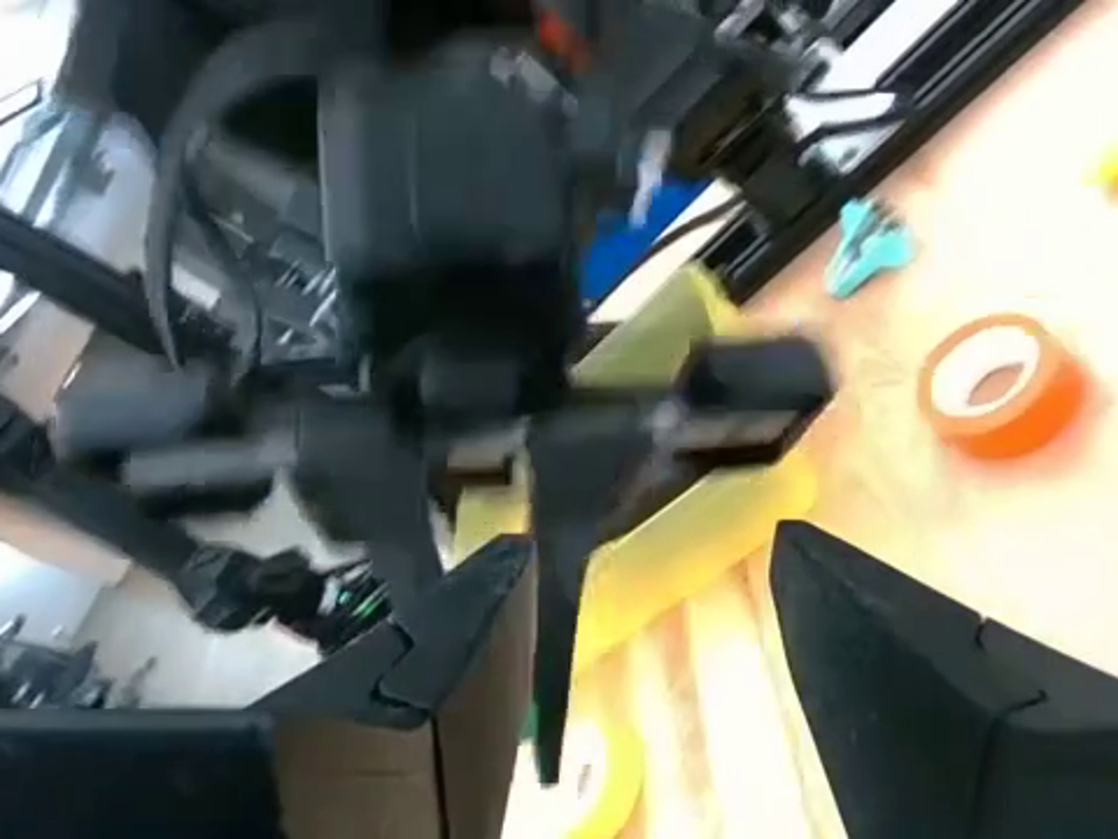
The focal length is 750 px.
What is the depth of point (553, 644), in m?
0.171
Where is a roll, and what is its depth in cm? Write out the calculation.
Location: (1000, 374)
Opposite edges: (945, 439), (1052, 339)
Apparent size = √((1052 - 945)² + (439 - 339)²) = 146 px
Actual size ≈ 5.7 cm
Depth = focal length · actual size / apparent size = 750 · 5.7 / 146 = 29.3 cm
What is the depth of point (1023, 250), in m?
0.366
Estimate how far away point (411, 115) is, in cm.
14.0
